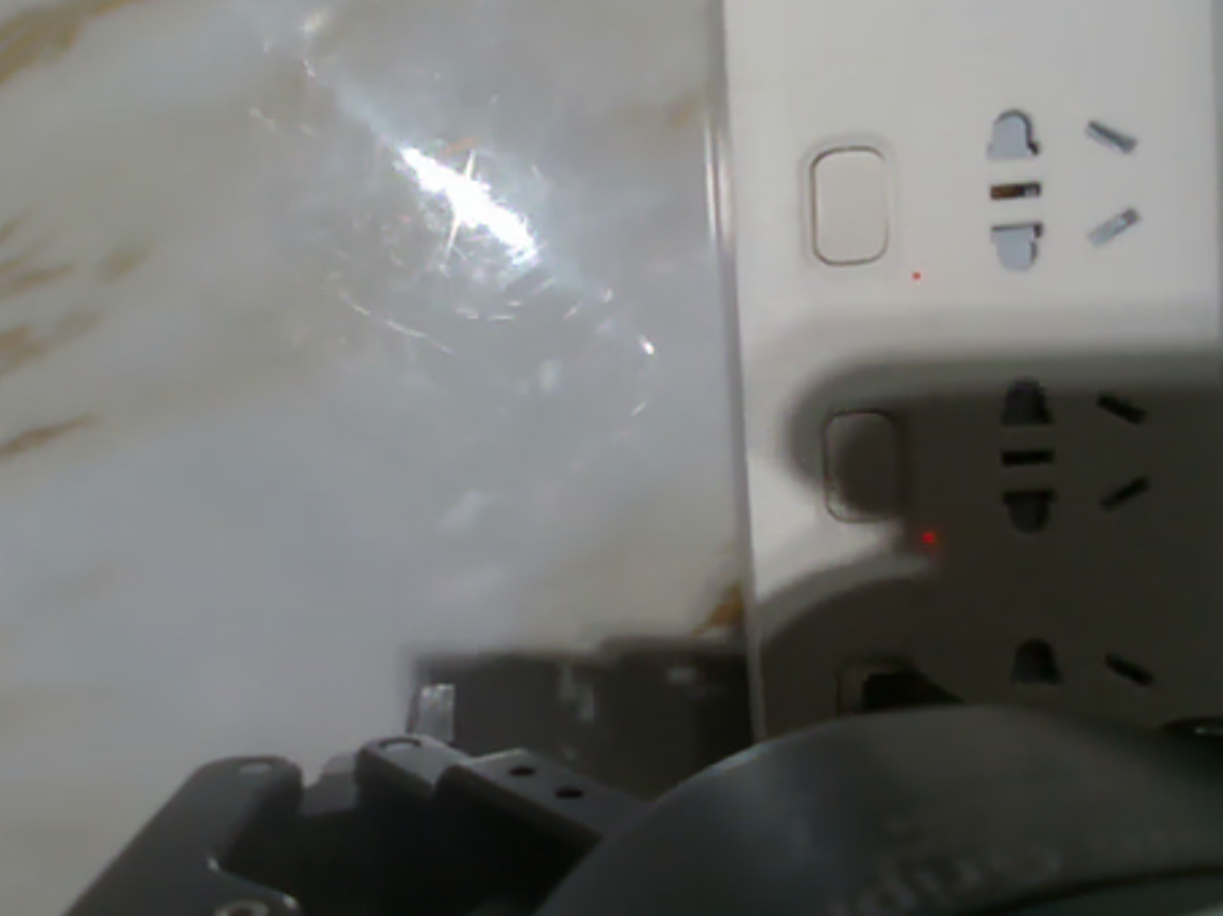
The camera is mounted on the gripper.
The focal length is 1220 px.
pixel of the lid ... no lid visible
small red light position in the image ... (932, 539)
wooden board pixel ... wooden board not visible
